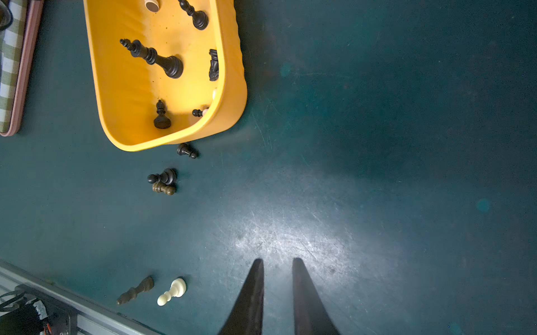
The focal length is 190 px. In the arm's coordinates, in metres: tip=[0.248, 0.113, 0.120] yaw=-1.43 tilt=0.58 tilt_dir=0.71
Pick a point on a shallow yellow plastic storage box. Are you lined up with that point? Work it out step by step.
Shallow yellow plastic storage box: pixel (131, 83)
Where the gripper would land: (308, 217)
Gap right in the picture: about -0.217 m
Gap up in the picture: about 0.150 m
Picture right, in the arm's axes = (cos(yaw), sin(yaw)) = (cos(-1.43), sin(-1.43)) = (0.140, -0.990)
Picture up, in the arm's axes = (-sin(yaw), cos(yaw)) = (0.990, 0.140)
Move = gap right * picture right + gap up * picture up = -0.217 * (0.140, -0.990) + 0.150 * (0.990, 0.140) = (0.118, 0.236) m
Goal = tip + move = (0.248, 0.113) + (0.118, 0.236) = (0.366, 0.349) m
Length of the move = sqrt(0.118^2 + 0.236^2) = 0.264 m
Lined up (within 0.02 m)? 0.264 >= 0.02, so no
